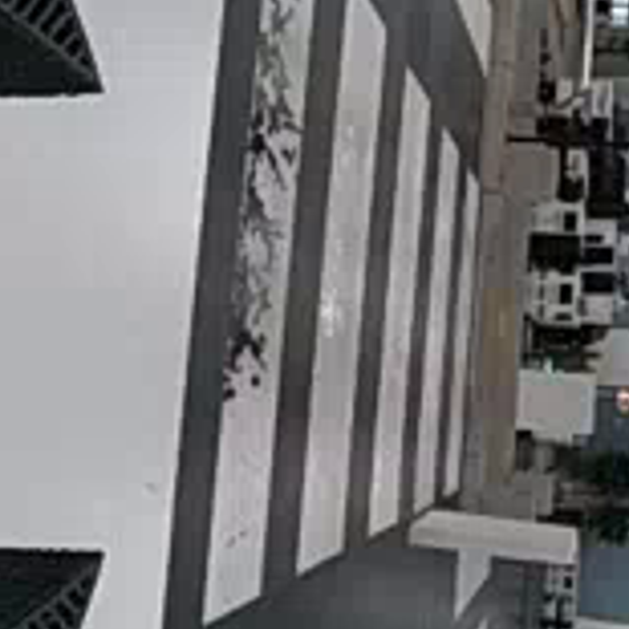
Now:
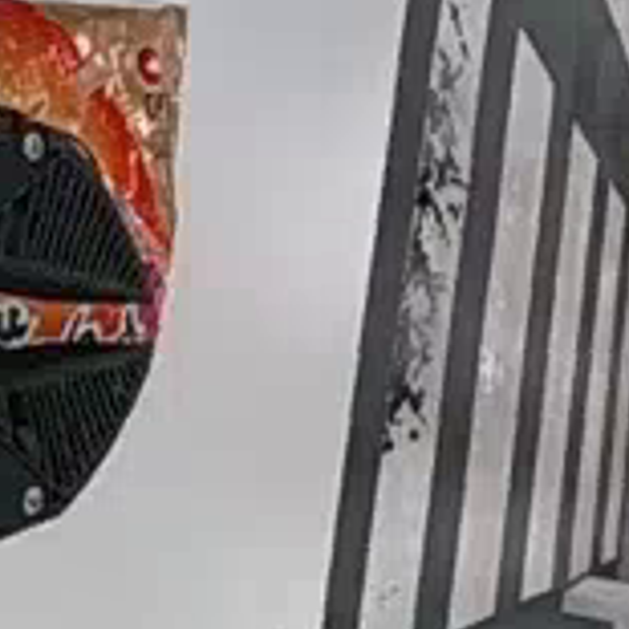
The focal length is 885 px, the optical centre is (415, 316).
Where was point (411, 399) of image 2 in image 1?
[252, 345]
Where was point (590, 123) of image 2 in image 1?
[423, 70]
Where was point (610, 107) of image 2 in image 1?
[442, 54]
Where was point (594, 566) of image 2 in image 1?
[437, 499]
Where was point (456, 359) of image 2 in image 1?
[296, 304]
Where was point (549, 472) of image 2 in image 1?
[392, 412]
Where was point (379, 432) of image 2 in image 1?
[220, 379]
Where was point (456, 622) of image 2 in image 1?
[305, 562]
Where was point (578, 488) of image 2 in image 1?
[420, 426]
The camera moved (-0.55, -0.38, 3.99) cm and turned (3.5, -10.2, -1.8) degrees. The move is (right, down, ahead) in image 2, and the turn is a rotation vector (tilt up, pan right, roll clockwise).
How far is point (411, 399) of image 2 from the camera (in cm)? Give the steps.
Same point in image 1: (252, 345)
Lens distortion: small
With the camera's turn undone = (252, 345) rotated by (-3.5, 10.2, 1.8) degrees = (409, 396)
Disparity in y = 396 - 399 = -3 px, too small to triangulate
Estimated depth ≈ 262.7 cm
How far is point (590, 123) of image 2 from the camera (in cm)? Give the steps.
Same point in image 1: (423, 70)
Lens distortion: small
With the camera's turn undone = (423, 70) rotated by (-3.5, 10.2, 1.8) degrees = (588, 126)
Disparity in y = 126 - 123 = 3 px, too small to triangulate
Estimated depth ≈ 451.2 cm
